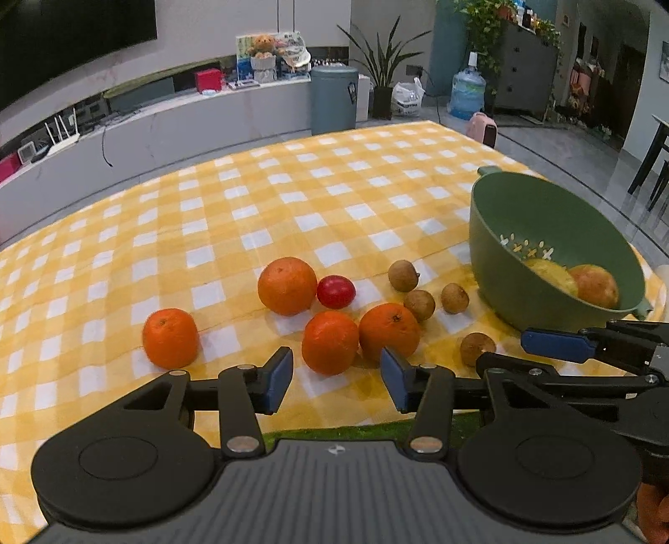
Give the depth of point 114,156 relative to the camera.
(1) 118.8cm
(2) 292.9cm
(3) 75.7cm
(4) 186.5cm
1
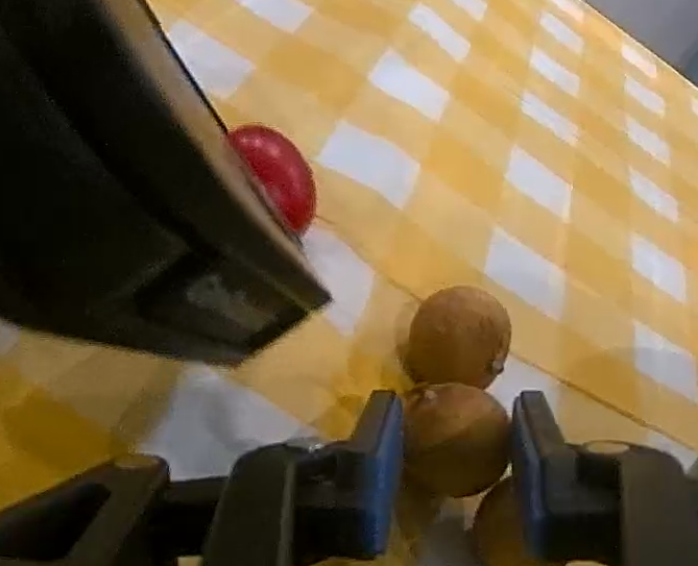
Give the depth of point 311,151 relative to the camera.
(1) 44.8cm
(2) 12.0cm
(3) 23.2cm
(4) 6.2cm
3
